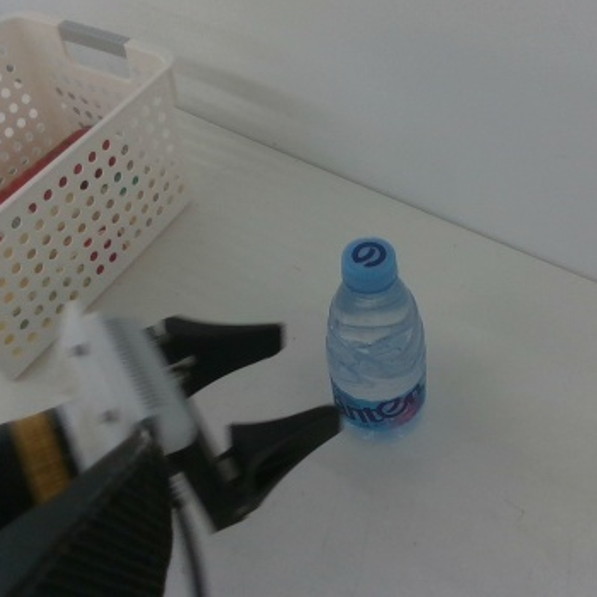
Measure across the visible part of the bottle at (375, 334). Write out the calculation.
Physical span: about 6.1 cm
Edge pixels: (326, 334), (423, 334)
Apparent span = 423 - 326 = 97 px
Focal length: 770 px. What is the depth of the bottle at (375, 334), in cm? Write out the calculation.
Distance = focal length * physical span / apparent span = 770 * 6.1 / 97 = 48.4 cm
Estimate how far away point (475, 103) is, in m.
0.578
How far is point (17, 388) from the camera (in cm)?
59.0
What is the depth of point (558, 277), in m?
0.645
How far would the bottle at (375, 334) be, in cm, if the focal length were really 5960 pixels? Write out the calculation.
Distance = focal length * physical span / apparent span = 5960 * 6.1 / 97 = 374.8 cm
